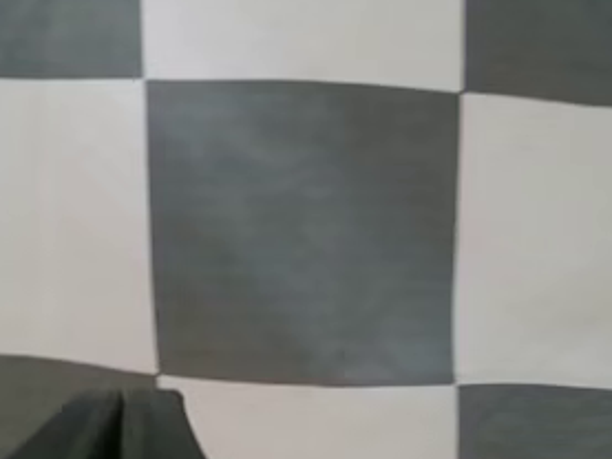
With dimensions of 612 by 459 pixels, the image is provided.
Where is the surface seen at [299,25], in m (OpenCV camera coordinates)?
(-0.004, -0.094, 0.393)

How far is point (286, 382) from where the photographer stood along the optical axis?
45.2 cm

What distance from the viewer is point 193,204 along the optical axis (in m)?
0.429

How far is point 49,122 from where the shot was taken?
42.4 centimetres

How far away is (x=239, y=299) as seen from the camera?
0.442 meters

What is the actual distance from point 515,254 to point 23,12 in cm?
26.6

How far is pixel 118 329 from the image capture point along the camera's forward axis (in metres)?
0.454

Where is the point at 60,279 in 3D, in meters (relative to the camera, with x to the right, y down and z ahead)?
(-0.131, 0.026, 0.449)

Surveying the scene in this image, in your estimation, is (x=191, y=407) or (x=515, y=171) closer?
(x=515, y=171)

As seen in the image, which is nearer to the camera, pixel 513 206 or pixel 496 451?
pixel 513 206

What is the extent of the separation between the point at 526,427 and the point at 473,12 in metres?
0.212

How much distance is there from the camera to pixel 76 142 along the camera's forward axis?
42.6 cm

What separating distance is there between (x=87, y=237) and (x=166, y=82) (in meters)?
0.093

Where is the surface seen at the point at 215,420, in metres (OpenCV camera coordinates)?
(-0.049, 0.102, 0.461)

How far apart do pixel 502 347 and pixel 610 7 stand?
172 millimetres

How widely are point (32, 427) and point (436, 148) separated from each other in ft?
0.888

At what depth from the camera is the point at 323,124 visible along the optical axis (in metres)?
0.411

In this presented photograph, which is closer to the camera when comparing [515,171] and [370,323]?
[515,171]

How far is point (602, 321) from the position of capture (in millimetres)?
434

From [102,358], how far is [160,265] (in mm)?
65

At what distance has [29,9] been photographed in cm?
40.3
